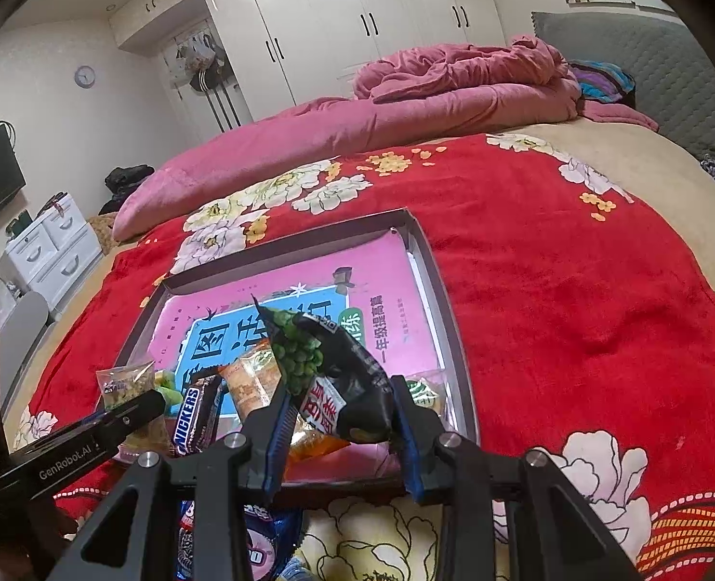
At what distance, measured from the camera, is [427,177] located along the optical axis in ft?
1.171

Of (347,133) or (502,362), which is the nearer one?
(502,362)

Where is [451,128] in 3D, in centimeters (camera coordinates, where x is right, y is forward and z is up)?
(21.1, 56.5, 36.0)

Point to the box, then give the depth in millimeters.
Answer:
[375, 280], 248 millimeters

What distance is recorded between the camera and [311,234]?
0.289 metres

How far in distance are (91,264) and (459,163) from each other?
1.730 metres

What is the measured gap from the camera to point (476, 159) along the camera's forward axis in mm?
360

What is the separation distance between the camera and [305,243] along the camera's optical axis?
294 millimetres

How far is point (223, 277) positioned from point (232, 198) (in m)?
0.260

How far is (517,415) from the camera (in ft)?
0.439

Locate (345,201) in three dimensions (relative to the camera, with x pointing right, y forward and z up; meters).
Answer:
(-0.013, 0.344, 0.106)

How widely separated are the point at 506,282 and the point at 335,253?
6.43 inches

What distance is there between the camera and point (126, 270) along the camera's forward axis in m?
0.448

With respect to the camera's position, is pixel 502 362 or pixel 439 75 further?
pixel 439 75

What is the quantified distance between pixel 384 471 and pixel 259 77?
276.8 cm

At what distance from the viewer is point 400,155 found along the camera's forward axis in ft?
1.468

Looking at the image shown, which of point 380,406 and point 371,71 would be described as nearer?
point 380,406

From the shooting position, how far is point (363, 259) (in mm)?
273

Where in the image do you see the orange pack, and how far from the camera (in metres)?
[250,385], 0.167 metres
